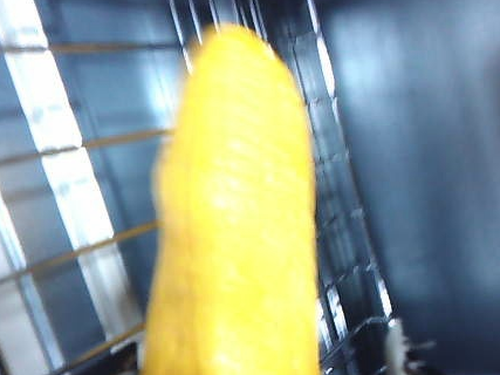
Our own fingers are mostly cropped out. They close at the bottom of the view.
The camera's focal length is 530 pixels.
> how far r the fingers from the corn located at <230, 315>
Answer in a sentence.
The corn located at <230, 315> lies roughly 1.0 inches from the fingertips.
